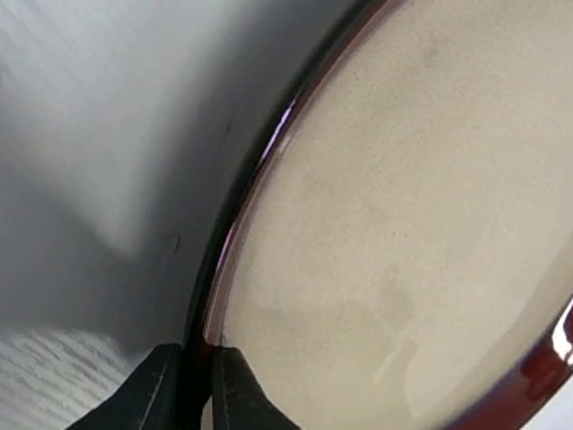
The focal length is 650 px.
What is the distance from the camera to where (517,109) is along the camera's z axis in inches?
7.23

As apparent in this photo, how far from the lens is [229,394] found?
0.106 metres

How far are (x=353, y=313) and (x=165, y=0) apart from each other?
0.099m

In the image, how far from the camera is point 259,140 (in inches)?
5.31

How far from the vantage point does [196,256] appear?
147 millimetres

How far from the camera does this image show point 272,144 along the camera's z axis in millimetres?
129

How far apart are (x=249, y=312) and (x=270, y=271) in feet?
0.037

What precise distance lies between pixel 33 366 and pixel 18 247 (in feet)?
0.098

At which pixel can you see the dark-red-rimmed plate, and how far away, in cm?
(443, 210), 18.3 cm

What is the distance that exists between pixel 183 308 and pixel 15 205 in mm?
51

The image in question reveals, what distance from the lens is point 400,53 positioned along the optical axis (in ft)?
0.480

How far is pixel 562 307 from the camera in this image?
26.6cm

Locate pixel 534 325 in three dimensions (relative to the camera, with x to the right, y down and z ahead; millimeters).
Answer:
(96, 43, 257)

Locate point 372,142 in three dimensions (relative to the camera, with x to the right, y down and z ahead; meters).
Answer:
(0.019, -0.016, 0.153)

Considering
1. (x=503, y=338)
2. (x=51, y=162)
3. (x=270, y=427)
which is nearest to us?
(x=270, y=427)

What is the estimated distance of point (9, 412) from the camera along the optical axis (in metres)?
0.134

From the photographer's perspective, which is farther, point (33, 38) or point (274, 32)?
point (274, 32)

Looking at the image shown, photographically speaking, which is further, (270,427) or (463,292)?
(463,292)
